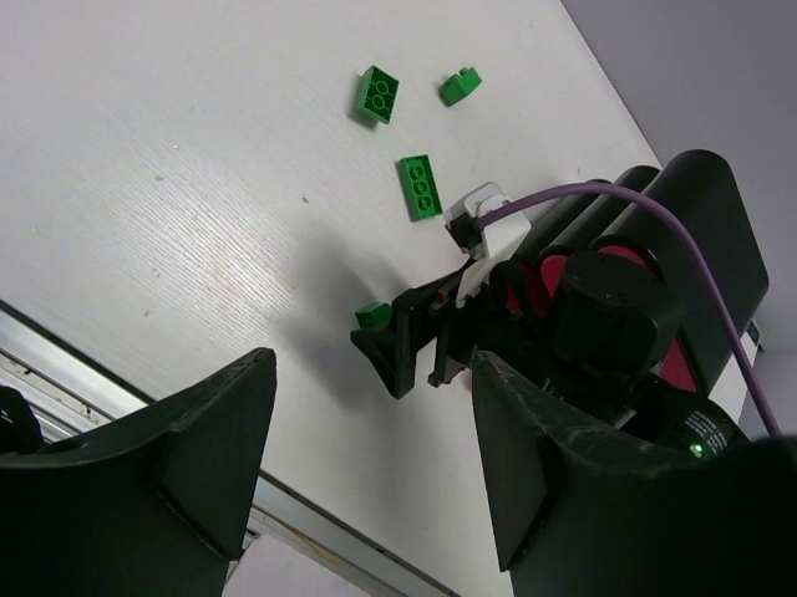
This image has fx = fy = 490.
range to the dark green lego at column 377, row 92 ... 46.5 centimeters
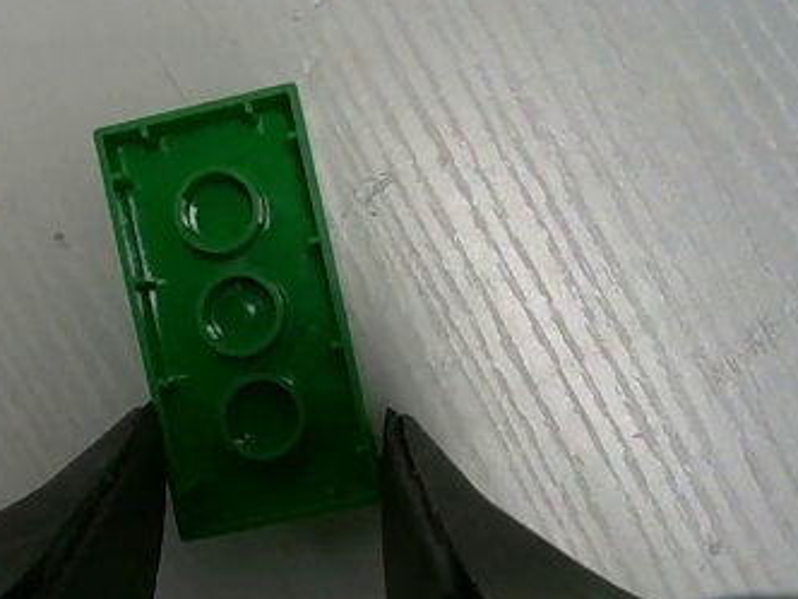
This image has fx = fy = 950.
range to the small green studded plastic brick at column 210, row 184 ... 13.6 centimeters
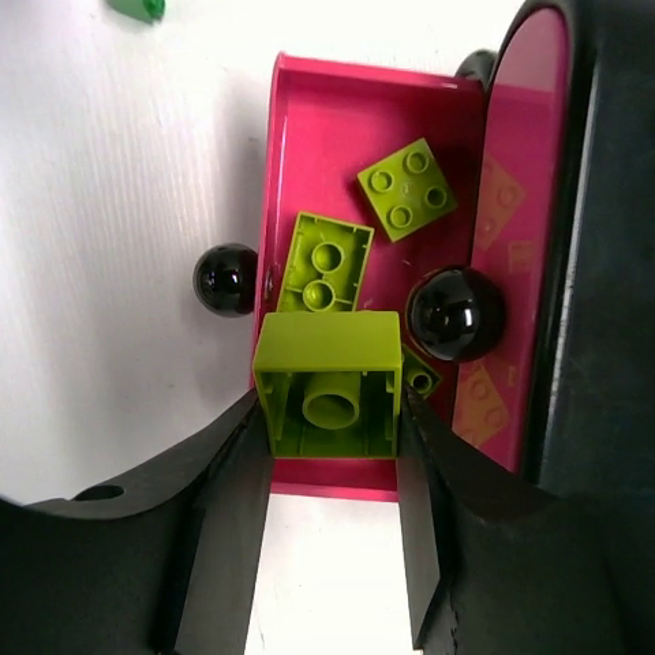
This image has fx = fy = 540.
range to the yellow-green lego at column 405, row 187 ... 21.9 centimeters
